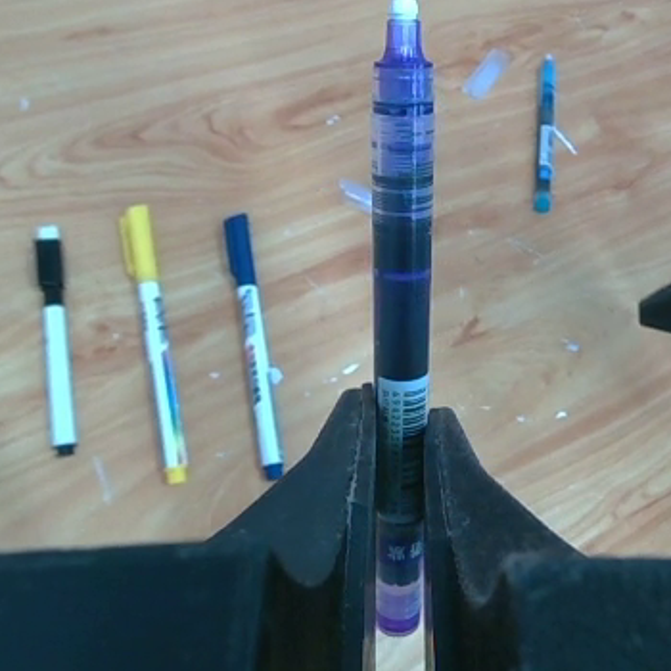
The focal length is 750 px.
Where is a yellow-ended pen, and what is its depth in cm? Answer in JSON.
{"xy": [137, 223], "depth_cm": 37.6}
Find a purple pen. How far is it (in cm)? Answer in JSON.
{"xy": [401, 131], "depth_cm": 11.2}
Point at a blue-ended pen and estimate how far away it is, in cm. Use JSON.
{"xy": [545, 133], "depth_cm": 48.1}
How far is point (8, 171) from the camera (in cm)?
37.4
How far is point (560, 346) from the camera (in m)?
0.44
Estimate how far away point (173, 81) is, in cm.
41.9
